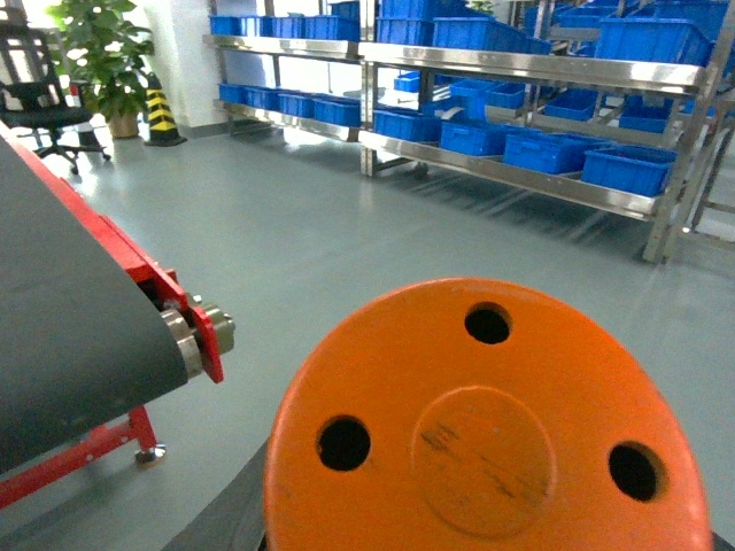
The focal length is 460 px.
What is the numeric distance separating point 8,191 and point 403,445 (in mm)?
1020

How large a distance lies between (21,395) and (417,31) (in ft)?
8.97

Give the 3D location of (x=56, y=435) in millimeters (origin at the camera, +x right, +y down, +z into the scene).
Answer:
(-303, 142, 434)

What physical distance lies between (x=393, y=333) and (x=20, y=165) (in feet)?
3.85

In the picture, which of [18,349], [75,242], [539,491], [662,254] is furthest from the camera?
[662,254]

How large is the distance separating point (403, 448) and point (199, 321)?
48.7 cm

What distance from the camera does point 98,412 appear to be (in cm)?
45.5

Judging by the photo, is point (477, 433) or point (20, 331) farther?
point (20, 331)

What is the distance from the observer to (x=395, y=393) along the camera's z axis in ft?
0.26

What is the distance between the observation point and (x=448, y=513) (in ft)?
0.23

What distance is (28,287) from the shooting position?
0.54 m

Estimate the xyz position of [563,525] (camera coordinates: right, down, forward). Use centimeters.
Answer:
(2.7, 3.5, 6.7)

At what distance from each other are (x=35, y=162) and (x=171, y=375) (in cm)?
75.9

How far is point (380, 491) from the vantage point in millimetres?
71

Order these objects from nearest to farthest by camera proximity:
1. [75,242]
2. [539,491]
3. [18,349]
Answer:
[539,491]
[18,349]
[75,242]

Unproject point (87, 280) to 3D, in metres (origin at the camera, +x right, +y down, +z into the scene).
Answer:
(-0.354, -0.006, 0.561)

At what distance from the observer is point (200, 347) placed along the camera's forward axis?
0.53 m

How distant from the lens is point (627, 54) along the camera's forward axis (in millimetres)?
1960

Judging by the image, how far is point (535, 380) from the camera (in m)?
0.08

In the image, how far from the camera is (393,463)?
73 mm

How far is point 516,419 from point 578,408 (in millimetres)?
11

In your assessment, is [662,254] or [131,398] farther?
[662,254]
